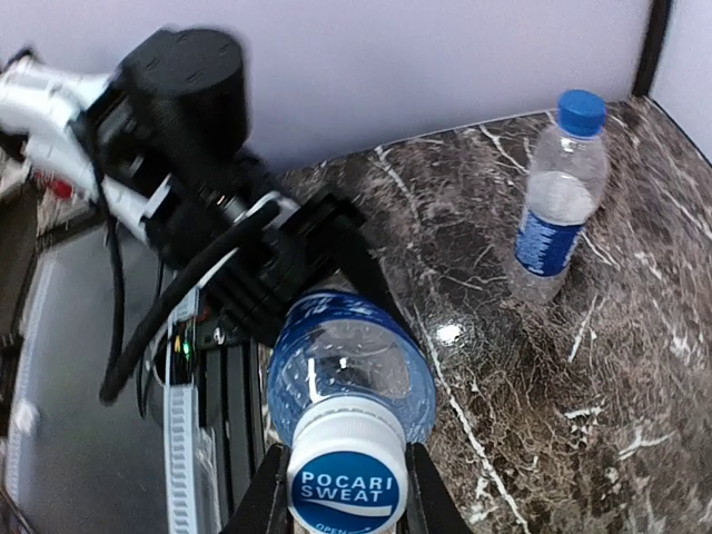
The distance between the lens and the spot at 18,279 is 61.9 centimeters.
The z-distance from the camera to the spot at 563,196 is 23.2 centimeters.
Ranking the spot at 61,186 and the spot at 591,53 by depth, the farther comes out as the spot at 61,186.
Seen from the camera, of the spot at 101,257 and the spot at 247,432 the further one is the spot at 101,257.
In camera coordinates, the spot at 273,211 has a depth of 12.9 centimeters.
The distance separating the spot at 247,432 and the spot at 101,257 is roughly 42.2 centimeters.
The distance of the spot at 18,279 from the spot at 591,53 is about 119.1 centimeters.
